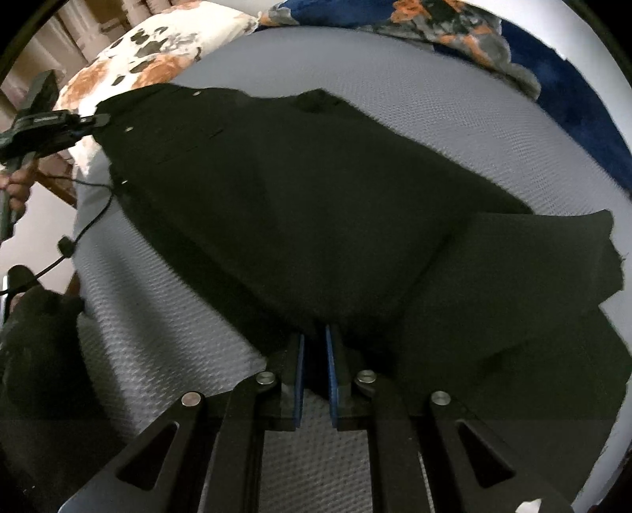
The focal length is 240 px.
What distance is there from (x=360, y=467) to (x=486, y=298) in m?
0.116

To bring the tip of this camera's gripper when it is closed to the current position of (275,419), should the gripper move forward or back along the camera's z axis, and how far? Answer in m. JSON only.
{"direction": "back", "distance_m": 0.066}

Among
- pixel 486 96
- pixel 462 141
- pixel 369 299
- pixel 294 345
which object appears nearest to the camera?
pixel 294 345

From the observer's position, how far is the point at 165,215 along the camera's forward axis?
0.516 feet

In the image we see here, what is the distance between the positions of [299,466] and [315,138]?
22.0cm

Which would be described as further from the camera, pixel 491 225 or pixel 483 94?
pixel 483 94

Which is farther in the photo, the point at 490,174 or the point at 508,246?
the point at 490,174

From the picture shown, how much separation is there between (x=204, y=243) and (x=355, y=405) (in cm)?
12.8

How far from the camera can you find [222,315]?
140 mm

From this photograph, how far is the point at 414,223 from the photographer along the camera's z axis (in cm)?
13.6

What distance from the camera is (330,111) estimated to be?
0.188 metres

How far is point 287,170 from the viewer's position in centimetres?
15.5

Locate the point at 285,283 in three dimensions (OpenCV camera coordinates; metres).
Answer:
(-0.016, 0.008, 0.126)

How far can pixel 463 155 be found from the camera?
0.169 metres

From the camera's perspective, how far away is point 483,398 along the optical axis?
89 millimetres

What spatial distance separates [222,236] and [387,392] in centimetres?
12.4

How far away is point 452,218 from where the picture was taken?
0.135 meters

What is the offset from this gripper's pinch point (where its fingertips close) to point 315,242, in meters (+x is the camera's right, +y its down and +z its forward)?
(-0.002, -0.050, 0.004)

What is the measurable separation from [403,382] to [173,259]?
0.161 meters

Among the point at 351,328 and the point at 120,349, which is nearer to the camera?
the point at 351,328

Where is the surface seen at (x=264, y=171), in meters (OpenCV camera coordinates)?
(-0.035, -0.066, 0.157)

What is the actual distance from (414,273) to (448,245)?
0.031 metres

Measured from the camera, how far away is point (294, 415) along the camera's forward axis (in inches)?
2.57

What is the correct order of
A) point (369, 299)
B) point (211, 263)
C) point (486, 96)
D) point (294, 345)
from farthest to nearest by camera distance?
point (486, 96) → point (211, 263) → point (369, 299) → point (294, 345)

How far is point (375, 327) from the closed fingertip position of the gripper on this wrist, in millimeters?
32

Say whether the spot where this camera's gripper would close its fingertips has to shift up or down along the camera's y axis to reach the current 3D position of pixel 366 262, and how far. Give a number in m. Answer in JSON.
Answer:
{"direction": "up", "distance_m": 0.039}

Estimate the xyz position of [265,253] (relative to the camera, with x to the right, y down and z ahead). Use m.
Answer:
(-0.028, -0.008, 0.134)
